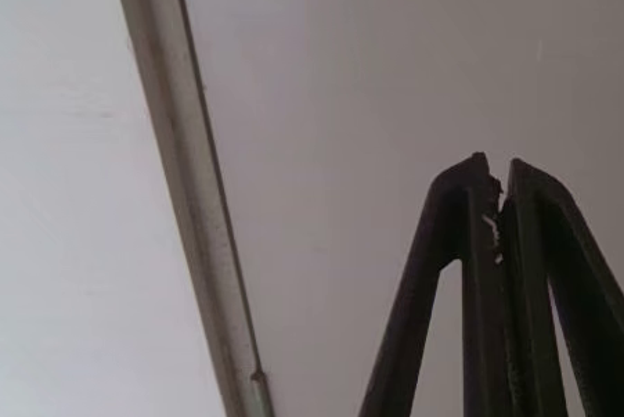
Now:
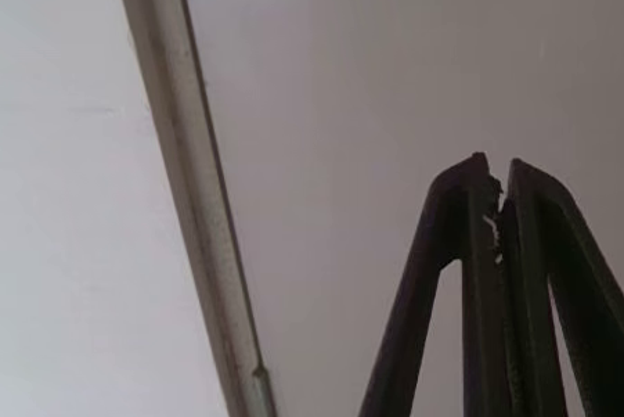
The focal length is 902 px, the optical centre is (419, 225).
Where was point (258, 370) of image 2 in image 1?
[256, 374]
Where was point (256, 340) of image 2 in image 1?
[254, 343]
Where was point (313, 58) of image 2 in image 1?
[311, 63]
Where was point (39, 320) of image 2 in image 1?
[37, 324]
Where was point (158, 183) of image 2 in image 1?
[157, 187]
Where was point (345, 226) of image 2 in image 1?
[343, 230]
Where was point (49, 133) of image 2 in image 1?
[48, 137]
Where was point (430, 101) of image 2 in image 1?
[429, 105]
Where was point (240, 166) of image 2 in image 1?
[238, 170]
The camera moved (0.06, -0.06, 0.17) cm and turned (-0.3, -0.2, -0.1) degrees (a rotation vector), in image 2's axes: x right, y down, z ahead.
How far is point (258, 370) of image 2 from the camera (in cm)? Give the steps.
Same point in image 1: (256, 374)
Lens distortion: small
Corrected for the turn = (256, 374) rotated by (0.3, 0.2, 0.1) degrees = (259, 369)
Shift in x = 259 - 258 = 1 px, too small to triangulate
Estimated depth ≈ 90.6 cm
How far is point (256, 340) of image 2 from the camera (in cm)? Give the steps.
Same point in image 1: (254, 343)
Lens distortion: small
Corrected for the turn = (254, 343) rotated by (0.3, 0.2, 0.1) degrees = (257, 338)
Shift in y = 338 - 340 = -2 px, too small to triangulate
Estimated depth ≈ 88.0 cm
